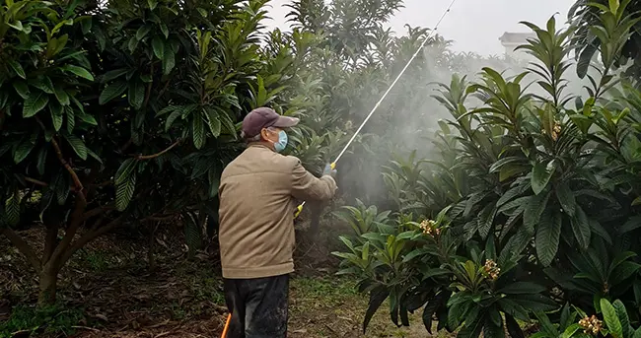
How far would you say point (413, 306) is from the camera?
113 inches

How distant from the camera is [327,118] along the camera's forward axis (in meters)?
6.15

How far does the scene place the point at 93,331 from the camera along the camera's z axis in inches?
152

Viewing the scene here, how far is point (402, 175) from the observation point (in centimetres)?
326

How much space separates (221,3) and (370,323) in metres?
2.67

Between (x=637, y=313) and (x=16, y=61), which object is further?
(x=16, y=61)

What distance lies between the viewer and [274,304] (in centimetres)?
290

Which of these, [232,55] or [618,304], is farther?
[232,55]

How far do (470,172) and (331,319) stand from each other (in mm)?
2339

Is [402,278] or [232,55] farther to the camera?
[232,55]

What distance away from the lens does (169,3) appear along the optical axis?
3.20 metres

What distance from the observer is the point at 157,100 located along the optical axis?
11.4ft

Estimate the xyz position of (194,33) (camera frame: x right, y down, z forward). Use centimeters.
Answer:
(-78, -85, 341)

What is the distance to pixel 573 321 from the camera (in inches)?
84.3

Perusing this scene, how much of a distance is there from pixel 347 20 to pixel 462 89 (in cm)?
518

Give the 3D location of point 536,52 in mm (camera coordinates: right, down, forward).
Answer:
(957, -514, 2428)

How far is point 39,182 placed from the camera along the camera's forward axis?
3.46m

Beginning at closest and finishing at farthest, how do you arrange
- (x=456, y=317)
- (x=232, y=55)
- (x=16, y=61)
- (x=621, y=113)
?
(x=621, y=113), (x=456, y=317), (x=16, y=61), (x=232, y=55)

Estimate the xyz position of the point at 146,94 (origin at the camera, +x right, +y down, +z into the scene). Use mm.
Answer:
(-1101, -474, 3475)

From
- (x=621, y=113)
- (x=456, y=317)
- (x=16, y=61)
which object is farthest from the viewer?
(x=16, y=61)

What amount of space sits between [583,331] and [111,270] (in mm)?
4360

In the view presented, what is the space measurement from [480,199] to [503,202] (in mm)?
219

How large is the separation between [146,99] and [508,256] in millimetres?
2331
